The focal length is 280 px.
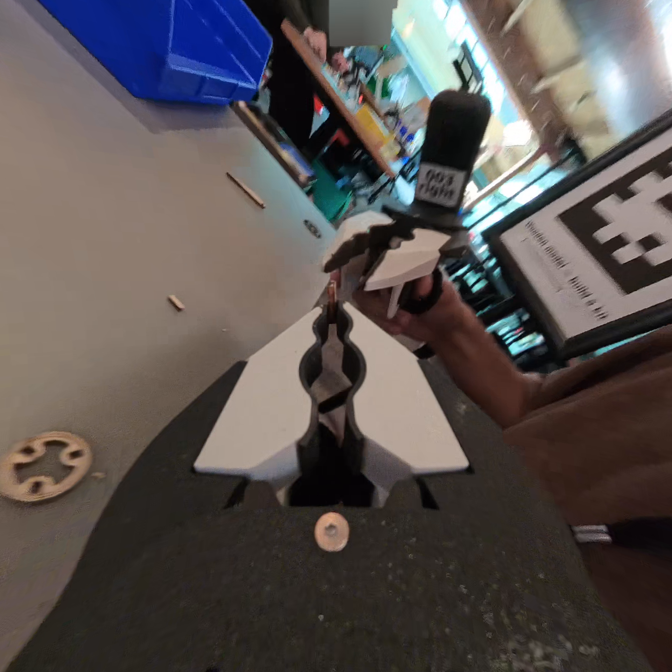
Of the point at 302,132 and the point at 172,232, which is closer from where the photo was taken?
the point at 172,232

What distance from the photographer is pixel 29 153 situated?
169 millimetres

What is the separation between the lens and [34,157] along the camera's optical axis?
0.558 ft

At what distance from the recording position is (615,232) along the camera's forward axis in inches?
13.75

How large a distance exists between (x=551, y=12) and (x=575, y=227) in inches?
252.45

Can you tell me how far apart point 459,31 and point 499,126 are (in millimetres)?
1656

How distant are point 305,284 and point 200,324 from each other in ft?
0.50

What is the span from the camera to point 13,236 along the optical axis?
14.2 cm

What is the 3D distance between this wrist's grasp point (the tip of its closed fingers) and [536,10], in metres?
7.04

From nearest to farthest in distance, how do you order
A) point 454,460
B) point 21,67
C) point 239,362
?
point 454,460 → point 239,362 → point 21,67

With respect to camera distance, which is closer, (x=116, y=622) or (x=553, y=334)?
(x=116, y=622)

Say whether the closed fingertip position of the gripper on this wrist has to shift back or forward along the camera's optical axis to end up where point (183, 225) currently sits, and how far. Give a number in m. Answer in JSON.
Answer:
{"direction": "forward", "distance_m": 0.079}

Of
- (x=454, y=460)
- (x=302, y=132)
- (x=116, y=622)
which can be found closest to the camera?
(x=116, y=622)

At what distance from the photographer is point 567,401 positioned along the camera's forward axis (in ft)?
0.92

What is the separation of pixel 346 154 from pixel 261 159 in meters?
2.11

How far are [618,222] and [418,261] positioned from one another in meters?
0.36

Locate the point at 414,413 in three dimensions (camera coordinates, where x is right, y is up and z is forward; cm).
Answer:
(2.1, -2.1, 7.7)

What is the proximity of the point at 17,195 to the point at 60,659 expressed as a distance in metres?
0.21

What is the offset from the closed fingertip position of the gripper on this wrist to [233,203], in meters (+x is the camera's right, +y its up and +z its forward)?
(-0.110, 0.128, 0.150)

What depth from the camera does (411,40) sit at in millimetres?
4682

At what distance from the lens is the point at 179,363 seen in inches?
6.75

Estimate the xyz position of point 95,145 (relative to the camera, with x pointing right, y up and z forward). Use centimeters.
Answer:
(-17.8, 14.1, 20.8)

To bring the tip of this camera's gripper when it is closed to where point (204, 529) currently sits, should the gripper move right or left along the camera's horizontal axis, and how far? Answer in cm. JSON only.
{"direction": "left", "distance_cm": 2.3}

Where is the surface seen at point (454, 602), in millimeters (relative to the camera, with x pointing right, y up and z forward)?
(18, -40, 42)

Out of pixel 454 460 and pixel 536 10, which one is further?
pixel 536 10

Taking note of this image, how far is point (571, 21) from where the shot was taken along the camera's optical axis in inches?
103.74

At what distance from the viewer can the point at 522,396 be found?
0.34 m
